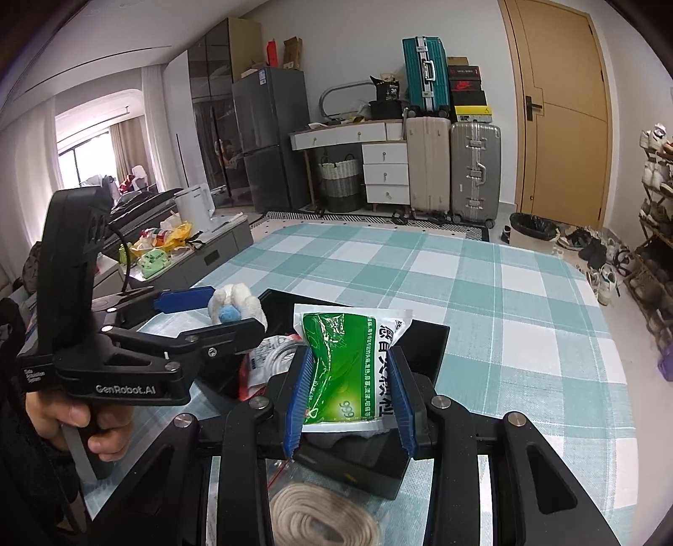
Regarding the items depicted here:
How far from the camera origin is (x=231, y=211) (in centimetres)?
264.4

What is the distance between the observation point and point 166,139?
2363mm

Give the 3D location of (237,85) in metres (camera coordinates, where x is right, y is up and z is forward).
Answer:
(-1.046, 1.915, 1.659)

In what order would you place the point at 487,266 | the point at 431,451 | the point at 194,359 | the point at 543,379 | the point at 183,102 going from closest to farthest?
the point at 431,451 → the point at 194,359 → the point at 543,379 → the point at 487,266 → the point at 183,102

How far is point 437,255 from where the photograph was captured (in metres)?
0.43

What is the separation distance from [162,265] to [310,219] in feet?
4.67

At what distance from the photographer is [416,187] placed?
5.575 feet

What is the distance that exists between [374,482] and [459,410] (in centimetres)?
8.8

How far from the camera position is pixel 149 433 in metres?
0.18

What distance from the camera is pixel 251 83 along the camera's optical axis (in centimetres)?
160.4

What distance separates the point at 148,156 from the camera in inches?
102.46

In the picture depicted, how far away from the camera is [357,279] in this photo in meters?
0.39

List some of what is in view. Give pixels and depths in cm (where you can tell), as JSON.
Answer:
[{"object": "box", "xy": [425, 340], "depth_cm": 19.6}, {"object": "white cable", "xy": [280, 355]}]

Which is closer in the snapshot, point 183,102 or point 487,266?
point 487,266

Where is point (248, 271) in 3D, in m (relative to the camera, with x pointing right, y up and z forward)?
(-0.185, 0.037, 0.450)

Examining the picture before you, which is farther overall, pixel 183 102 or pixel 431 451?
pixel 183 102

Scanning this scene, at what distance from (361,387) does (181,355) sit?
90 mm

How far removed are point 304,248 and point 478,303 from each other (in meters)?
0.34
